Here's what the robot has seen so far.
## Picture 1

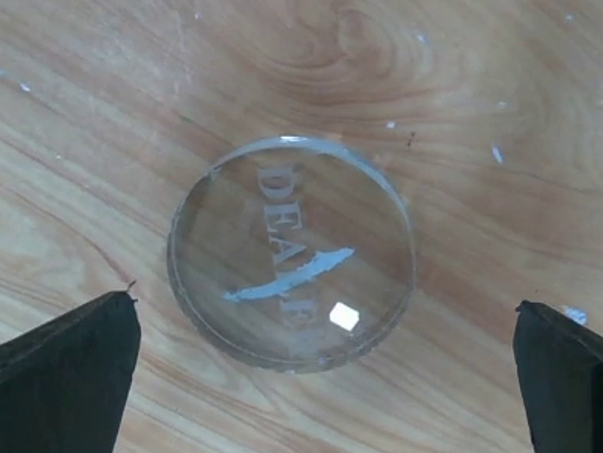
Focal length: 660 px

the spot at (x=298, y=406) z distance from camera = 176 mm
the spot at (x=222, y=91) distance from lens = 147 mm
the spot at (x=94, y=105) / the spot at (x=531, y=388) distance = 113 mm
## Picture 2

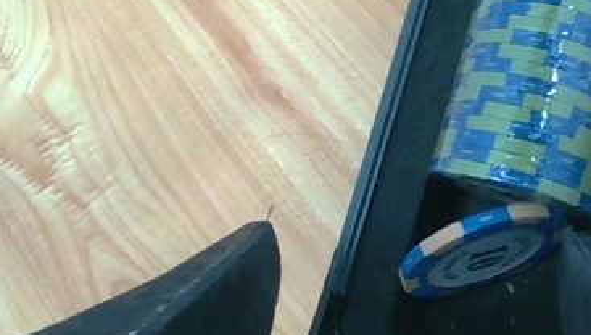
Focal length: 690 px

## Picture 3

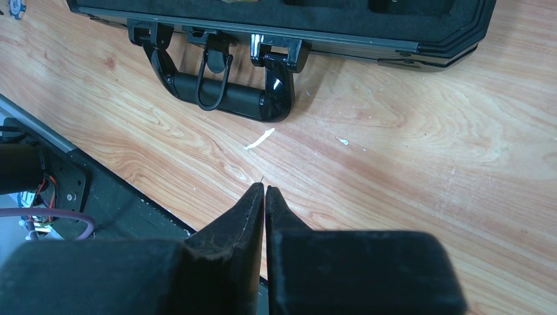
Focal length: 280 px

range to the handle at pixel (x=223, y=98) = 224 mm
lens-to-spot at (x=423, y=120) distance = 185 mm
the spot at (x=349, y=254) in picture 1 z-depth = 159 mm
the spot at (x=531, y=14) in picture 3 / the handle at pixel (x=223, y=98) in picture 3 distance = 200 mm
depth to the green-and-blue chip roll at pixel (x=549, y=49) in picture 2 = 135 mm
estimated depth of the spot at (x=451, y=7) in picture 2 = 164 mm
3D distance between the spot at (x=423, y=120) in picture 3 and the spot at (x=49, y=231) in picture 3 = 471 mm
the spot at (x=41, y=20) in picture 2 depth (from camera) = 296 mm
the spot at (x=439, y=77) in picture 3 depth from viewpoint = 180 mm
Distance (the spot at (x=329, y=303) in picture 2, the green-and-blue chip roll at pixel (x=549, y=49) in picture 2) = 77 mm
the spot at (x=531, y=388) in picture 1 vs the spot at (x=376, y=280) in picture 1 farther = The spot at (x=376, y=280) in picture 1
